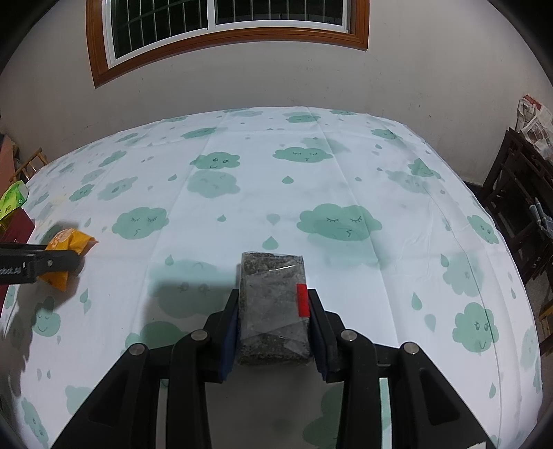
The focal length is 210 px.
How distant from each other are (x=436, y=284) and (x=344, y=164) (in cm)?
16.9

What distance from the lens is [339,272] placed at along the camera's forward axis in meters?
0.141

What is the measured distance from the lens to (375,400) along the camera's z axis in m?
0.042

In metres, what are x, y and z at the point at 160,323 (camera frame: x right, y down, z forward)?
(-0.073, 0.055, 0.118)

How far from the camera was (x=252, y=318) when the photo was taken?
0.093 m

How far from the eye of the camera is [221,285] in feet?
0.449

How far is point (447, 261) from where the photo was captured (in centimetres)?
14.1

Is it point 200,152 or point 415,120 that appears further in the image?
point 415,120

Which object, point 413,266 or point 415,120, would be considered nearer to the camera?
point 413,266

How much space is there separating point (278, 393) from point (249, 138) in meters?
0.302

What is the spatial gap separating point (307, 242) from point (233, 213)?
69 mm

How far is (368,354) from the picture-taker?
0.062 metres

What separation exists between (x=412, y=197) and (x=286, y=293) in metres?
0.191

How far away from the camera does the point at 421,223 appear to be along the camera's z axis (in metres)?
0.171

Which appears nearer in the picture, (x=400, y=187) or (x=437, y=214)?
(x=437, y=214)

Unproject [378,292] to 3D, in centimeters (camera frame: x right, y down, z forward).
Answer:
(7.3, 3.6, 13.0)

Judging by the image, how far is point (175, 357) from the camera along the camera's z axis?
6.0 centimetres

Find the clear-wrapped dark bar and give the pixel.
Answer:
(273,307)
